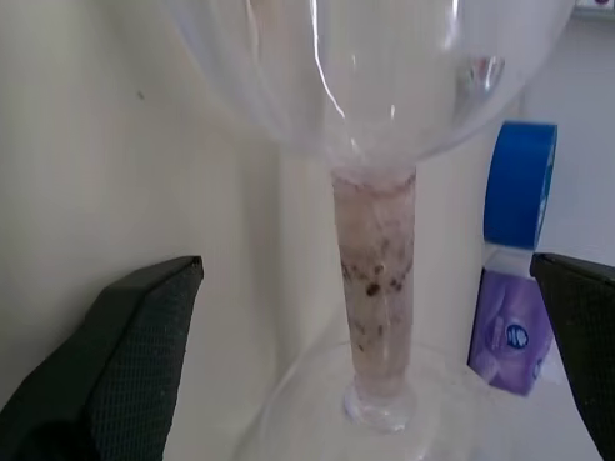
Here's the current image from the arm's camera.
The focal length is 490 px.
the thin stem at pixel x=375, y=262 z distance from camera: 9.7cm
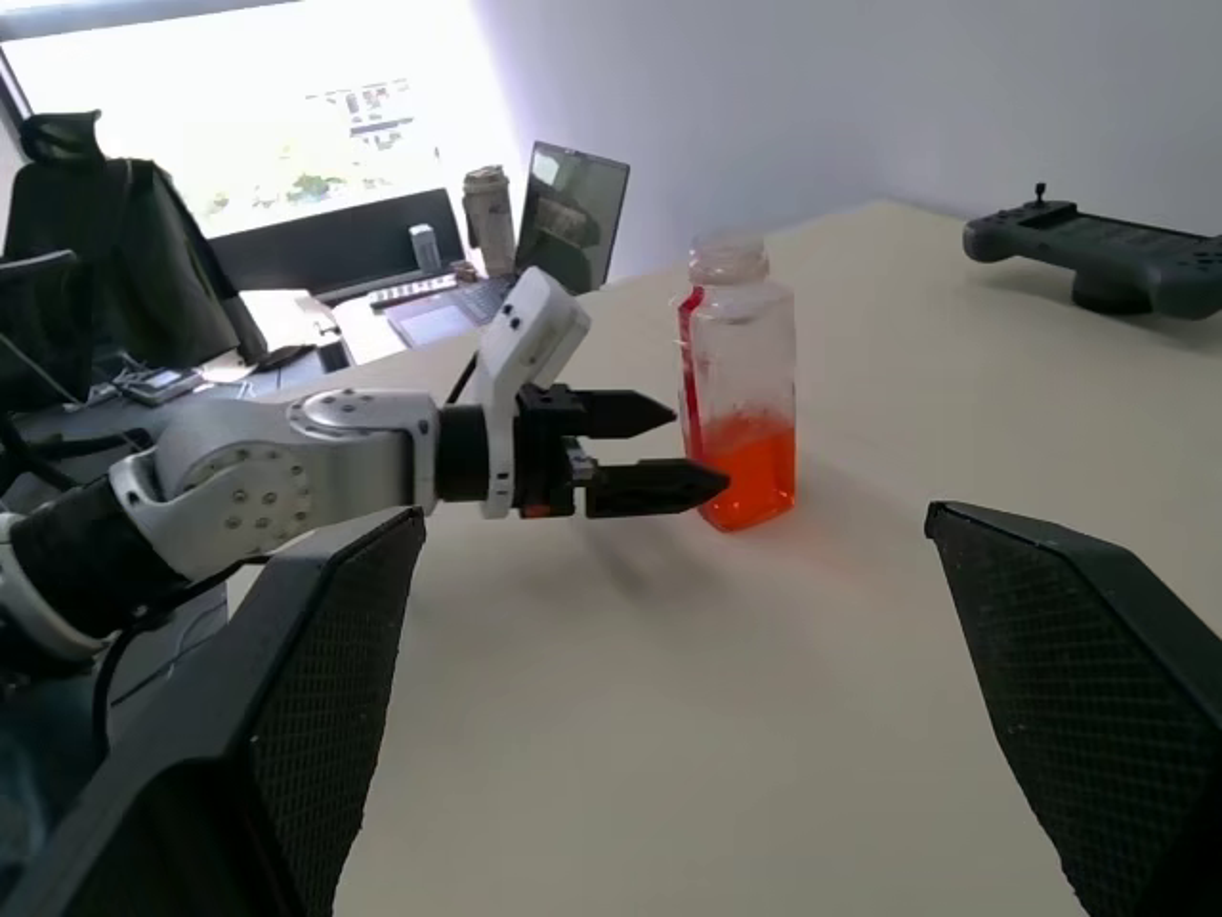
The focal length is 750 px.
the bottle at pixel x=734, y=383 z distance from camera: 37.6cm
